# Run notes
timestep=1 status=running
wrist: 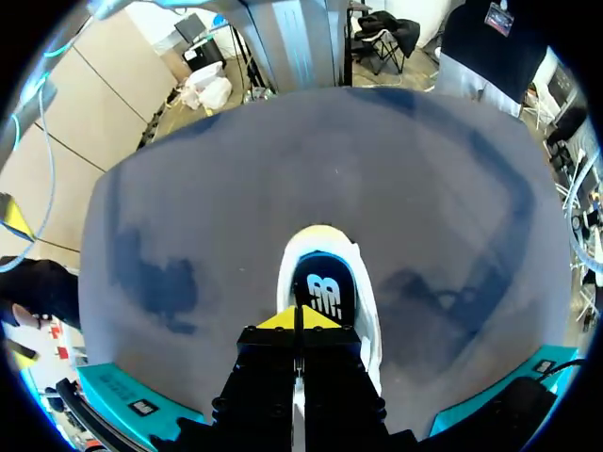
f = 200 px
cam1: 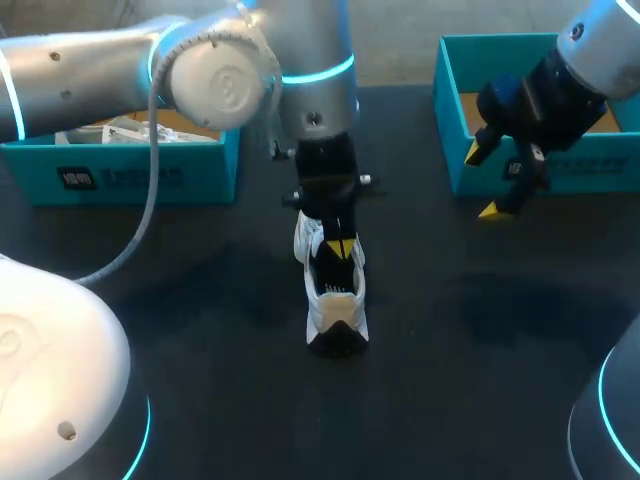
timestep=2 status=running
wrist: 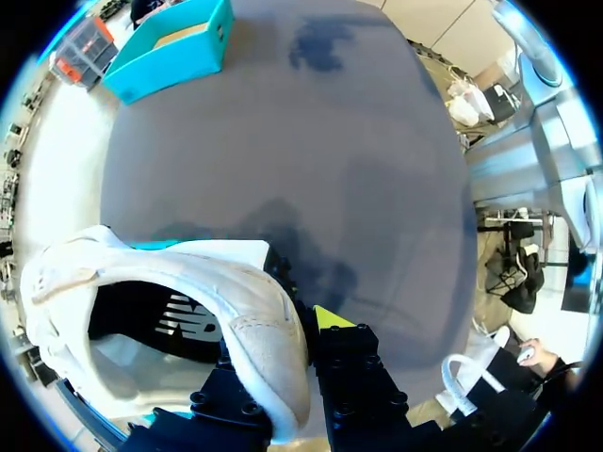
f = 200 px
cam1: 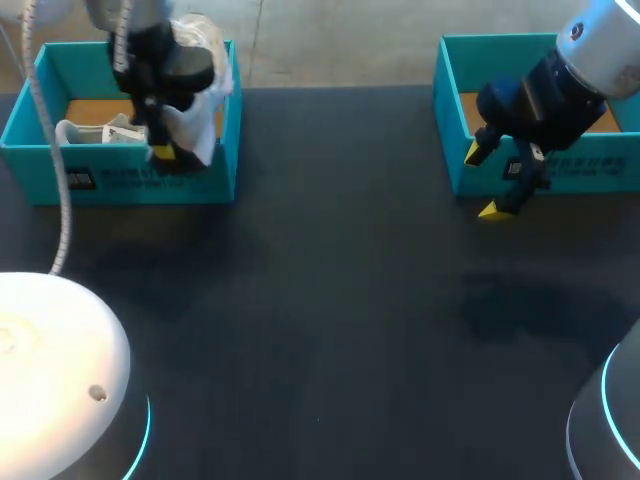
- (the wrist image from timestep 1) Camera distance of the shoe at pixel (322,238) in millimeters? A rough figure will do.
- Approximately 160 mm
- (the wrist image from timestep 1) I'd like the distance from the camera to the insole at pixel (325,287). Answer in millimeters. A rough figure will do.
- Approximately 180 mm
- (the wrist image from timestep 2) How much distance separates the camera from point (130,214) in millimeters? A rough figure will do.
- Approximately 311 mm
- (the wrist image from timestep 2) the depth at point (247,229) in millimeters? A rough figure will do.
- Approximately 336 mm
